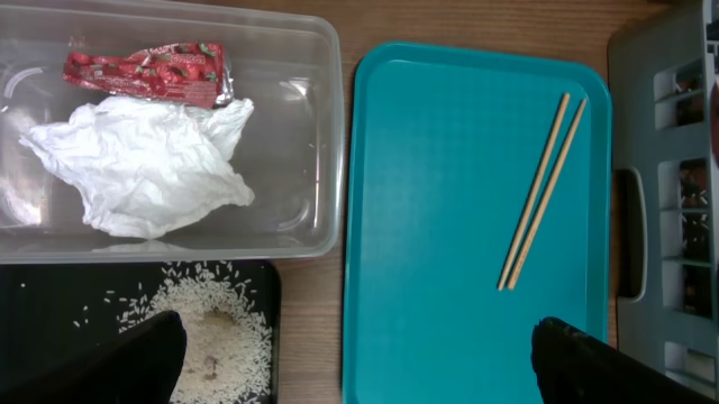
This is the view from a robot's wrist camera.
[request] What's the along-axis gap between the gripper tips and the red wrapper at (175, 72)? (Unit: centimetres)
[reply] 26.7 cm
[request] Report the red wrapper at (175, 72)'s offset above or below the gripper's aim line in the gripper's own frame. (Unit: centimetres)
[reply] up: 3.5 cm
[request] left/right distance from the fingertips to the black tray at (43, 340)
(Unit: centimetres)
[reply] left: 29.2 cm
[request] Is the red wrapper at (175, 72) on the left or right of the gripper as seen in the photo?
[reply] left
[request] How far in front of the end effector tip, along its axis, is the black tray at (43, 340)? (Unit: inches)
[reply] 6.8 in
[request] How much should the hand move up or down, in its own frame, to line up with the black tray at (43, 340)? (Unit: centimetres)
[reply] down: 18.8 cm
